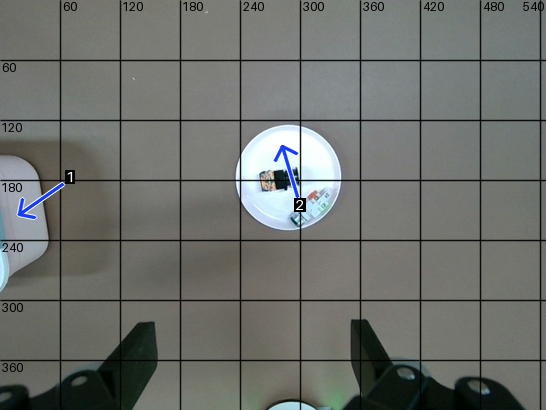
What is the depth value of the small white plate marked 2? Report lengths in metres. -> 0.582 m.
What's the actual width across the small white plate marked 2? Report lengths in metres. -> 0.185 m.
